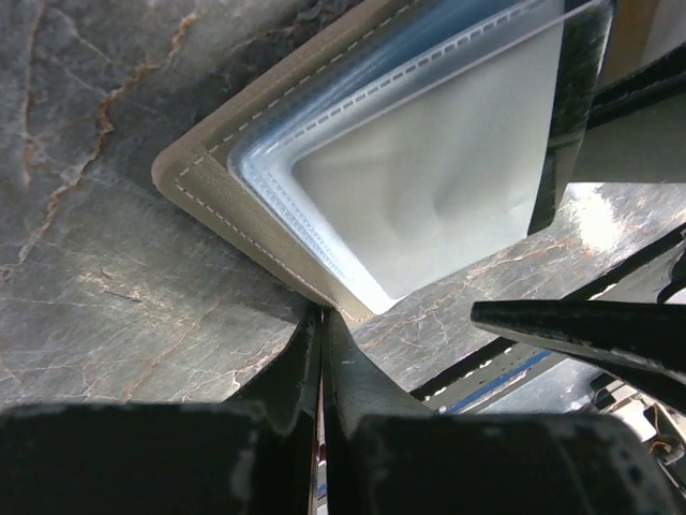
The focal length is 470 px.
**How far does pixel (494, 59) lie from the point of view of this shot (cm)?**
The camera is 7.6 cm from pixel (494, 59).

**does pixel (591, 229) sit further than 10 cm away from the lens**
Yes.

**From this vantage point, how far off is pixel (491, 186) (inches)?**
About 4.2 in.

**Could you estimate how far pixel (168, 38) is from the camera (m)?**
Close to 0.067 m.

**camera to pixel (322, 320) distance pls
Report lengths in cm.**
I'd estimate 13.0 cm.

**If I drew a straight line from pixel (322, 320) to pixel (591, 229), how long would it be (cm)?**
About 13.7 cm apart.

